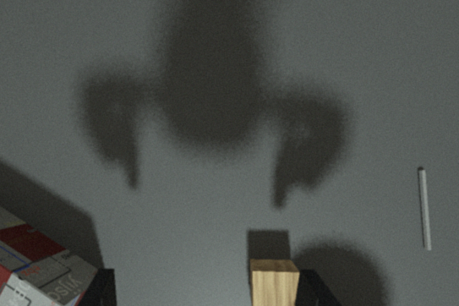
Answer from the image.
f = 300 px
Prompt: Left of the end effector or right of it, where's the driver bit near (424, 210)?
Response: I'd say right.

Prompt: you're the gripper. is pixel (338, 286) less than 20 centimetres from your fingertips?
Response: yes

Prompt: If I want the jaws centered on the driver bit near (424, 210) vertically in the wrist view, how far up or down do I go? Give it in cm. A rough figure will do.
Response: Estimate: 2 centimetres up.

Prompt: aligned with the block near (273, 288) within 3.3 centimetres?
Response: no

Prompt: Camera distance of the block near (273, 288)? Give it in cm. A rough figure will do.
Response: Approximately 19 centimetres.

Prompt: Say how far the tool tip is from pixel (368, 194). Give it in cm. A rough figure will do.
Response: It's 13 centimetres.

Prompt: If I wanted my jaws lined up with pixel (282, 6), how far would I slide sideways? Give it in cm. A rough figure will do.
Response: Probably 6 centimetres to the right.

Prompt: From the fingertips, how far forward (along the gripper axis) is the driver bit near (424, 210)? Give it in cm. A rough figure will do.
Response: Around 5 centimetres to go.

